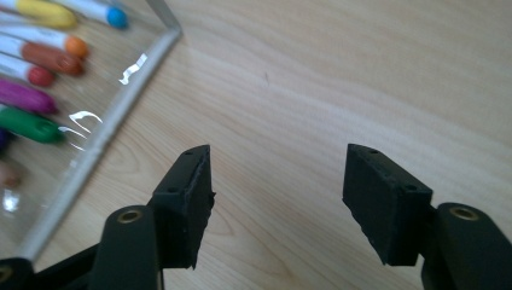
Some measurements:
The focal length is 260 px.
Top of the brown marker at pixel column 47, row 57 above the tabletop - 1.6 cm
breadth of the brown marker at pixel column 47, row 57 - 1.7 cm
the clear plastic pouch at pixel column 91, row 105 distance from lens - 19.3 cm
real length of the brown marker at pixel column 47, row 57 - 4.5 cm
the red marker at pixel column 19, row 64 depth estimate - 19.2 cm
